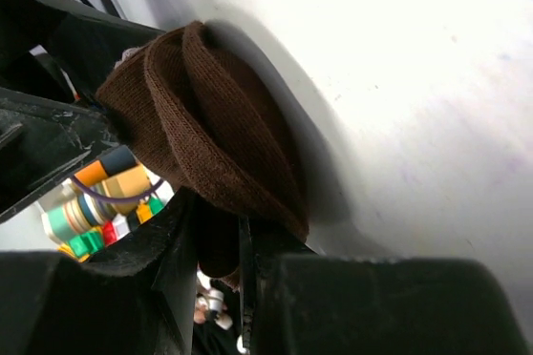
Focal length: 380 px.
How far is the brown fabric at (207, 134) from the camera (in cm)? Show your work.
Physical size ≈ 5.9 cm
Edges: (151, 43), (257, 216)
Size in the image = sqrt((257 - 151)^2 + (216 - 43)^2) = 203 px
Distance from the camera = focal length * physical size / size in the image = 380 * 5.9 / 203 = 11.0 cm
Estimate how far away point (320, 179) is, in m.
0.096
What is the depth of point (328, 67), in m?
0.067
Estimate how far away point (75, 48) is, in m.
0.190
